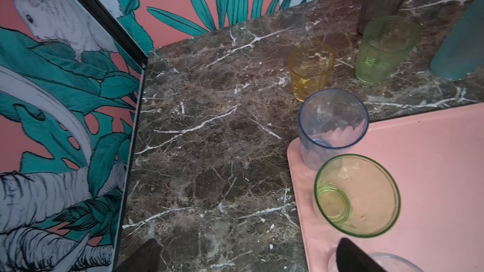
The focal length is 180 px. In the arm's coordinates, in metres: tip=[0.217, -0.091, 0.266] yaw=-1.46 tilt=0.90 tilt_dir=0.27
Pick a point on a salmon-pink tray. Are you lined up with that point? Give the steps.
Salmon-pink tray: pixel (442, 152)
Where the gripper would land, going straight down: (272, 237)
Offset right in the picture ≈ 0.301 m
Offset up in the picture ≈ 0.121 m
Picture right, in the arm's axes = (cos(yaw), sin(yaw)) = (cos(-1.46), sin(-1.46)) = (0.111, -0.994)
Picture up, in the arm's axes = (-sin(yaw), cos(yaw)) = (0.994, 0.111)
Move = offset right * picture right + offset up * picture up = 0.301 * (0.111, -0.994) + 0.121 * (0.994, 0.111) = (0.154, -0.286) m
New position = tip + move = (0.217, -0.091) + (0.154, -0.286) = (0.371, -0.377) m
Distance to move = sqrt(0.154^2 + (-0.286)^2) = 0.325 m
Lined up (within 0.02 m)? 0.325 >= 0.02, so no
